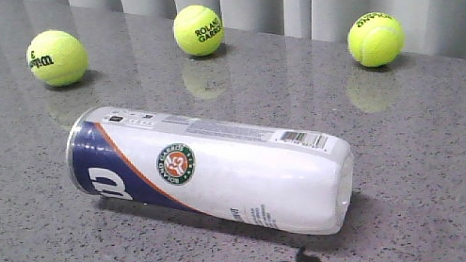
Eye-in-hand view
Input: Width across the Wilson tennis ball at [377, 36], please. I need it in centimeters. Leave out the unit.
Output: 7.0
